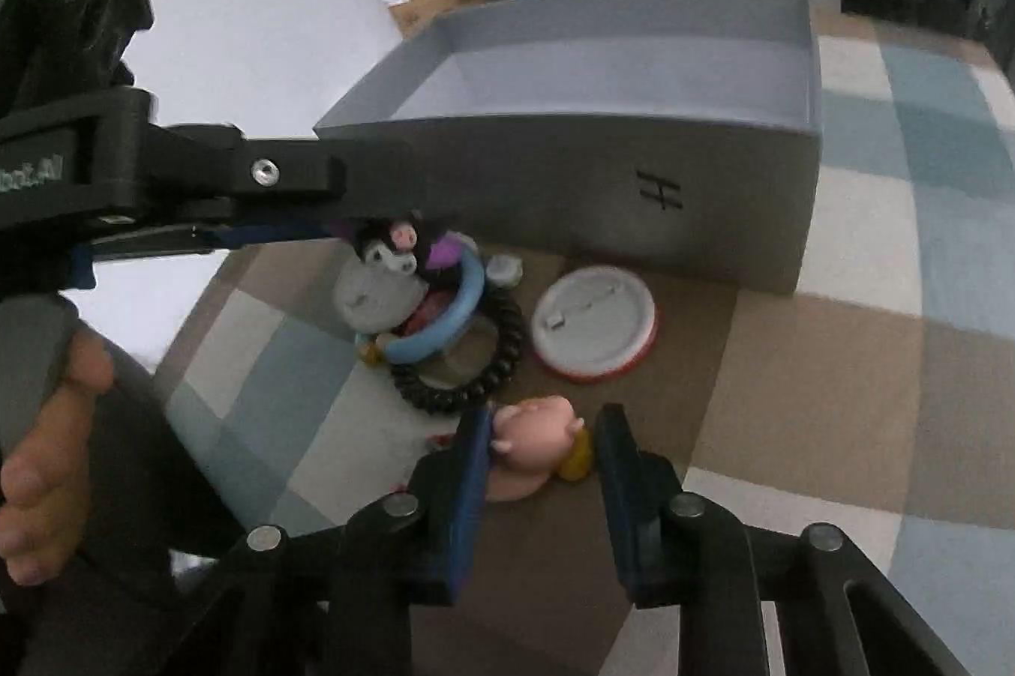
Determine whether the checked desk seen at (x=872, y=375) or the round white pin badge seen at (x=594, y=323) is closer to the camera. The checked desk.
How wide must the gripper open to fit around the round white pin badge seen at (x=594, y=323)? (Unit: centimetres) About 4.1 centimetres.
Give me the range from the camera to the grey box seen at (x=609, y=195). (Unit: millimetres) About 133 millimetres.
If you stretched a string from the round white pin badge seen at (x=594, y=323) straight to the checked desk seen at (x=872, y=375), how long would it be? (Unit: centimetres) About 8.9 centimetres.
